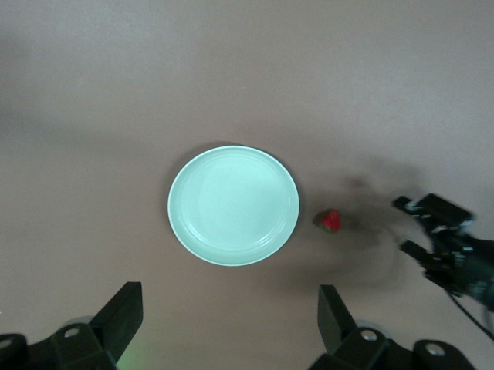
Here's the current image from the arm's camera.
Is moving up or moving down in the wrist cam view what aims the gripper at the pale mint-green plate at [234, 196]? Up
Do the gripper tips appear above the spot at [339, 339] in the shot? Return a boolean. True
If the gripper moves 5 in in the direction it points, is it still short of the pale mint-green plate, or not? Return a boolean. True
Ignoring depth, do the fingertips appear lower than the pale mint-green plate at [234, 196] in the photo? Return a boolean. True
